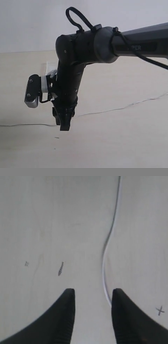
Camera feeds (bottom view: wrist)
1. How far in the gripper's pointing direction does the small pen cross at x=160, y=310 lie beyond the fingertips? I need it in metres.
0.048 m
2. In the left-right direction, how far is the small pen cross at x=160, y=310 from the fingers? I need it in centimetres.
right: 6.9 cm
